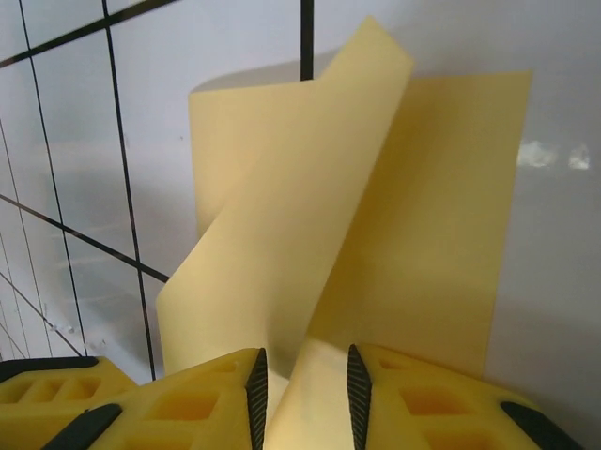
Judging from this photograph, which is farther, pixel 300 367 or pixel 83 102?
pixel 83 102

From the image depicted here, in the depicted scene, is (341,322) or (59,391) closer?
(341,322)

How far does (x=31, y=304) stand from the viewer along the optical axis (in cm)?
34.4

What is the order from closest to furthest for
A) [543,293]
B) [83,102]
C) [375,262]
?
[543,293] < [375,262] < [83,102]

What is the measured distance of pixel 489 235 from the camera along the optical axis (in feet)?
0.220

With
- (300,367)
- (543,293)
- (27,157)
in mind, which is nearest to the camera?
(543,293)

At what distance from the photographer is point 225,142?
0.110 m

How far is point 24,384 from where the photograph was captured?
127mm

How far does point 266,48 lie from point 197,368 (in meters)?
0.077

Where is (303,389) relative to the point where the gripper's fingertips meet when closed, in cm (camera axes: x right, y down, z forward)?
(-0.1, 1.4, 1.7)

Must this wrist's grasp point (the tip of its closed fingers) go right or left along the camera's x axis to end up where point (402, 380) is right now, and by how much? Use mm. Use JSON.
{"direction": "right", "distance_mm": 18}

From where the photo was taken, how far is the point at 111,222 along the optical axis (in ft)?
0.588

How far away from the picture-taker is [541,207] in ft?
0.199

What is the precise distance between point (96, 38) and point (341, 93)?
0.410 feet

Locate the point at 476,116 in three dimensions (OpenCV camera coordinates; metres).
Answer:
(0.031, -0.020, 0.064)

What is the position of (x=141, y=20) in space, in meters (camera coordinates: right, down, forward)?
(-0.054, -0.071, 0.125)

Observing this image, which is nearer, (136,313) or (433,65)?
(433,65)

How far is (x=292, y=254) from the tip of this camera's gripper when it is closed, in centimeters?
2.8

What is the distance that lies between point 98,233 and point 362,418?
16.9 centimetres

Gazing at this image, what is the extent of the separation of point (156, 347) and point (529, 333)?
0.159 m

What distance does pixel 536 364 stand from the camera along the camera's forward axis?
0.066 m

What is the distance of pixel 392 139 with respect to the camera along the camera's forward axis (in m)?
0.075

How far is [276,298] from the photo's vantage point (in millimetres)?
103

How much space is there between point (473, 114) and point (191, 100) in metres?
0.086

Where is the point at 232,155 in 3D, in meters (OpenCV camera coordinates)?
(-0.020, -0.022, 0.109)

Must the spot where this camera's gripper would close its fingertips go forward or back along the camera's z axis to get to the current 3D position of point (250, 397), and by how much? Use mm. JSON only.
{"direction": "back", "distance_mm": 20}
